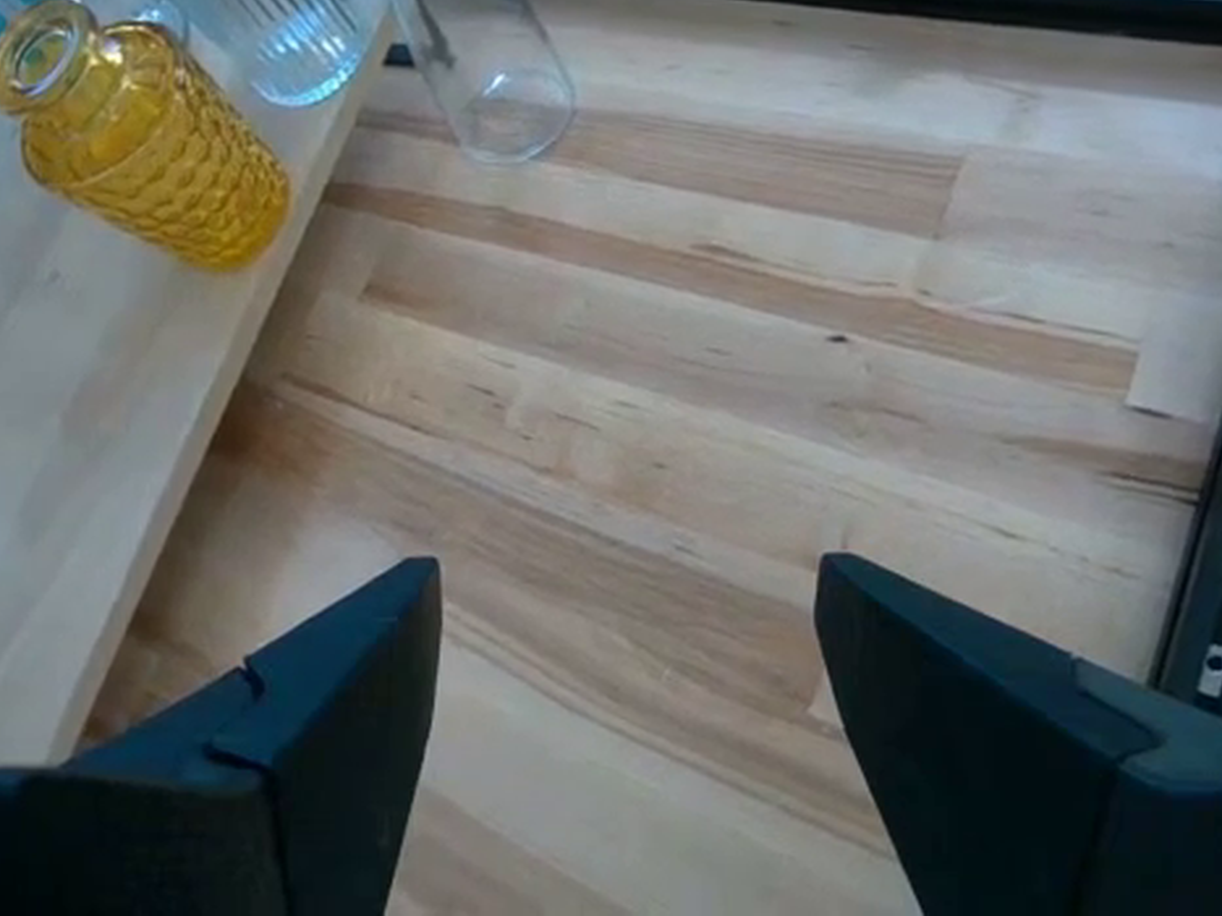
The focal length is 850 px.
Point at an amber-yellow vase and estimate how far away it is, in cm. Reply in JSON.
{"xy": [139, 145], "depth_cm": 29.2}
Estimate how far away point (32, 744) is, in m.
0.322
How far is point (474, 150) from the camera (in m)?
0.395
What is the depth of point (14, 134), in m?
0.512
